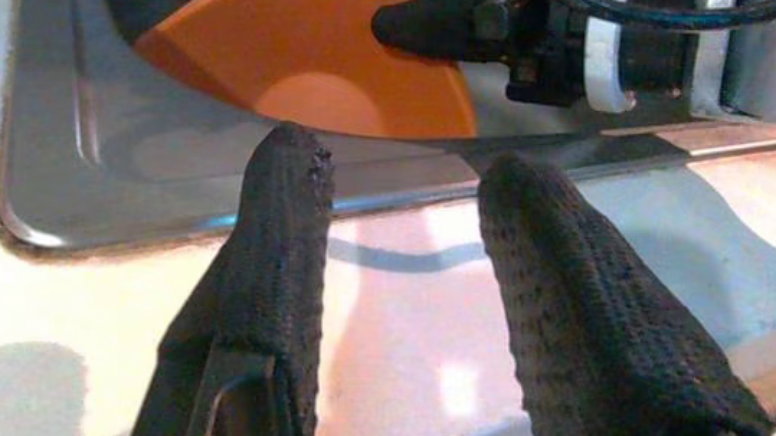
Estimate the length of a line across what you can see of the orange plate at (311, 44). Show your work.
Physical span ≈ 14.3 cm
Endpoints: (157, 25), (451, 62)
Apparent span = √((451 − 157)² + (62 − 25)²) = 296 px
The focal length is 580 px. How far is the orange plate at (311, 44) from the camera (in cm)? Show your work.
Distance from the camera = focal length × physical span / apparent span = 580 × 14.3 / 296 = 28.0 cm
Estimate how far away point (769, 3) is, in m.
0.159
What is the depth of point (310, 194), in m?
0.086
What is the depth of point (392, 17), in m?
0.282
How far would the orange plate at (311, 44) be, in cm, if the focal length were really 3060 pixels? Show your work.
Distance from the camera = focal length × physical span / apparent span = 3060 × 14.3 / 296 = 147.8 cm
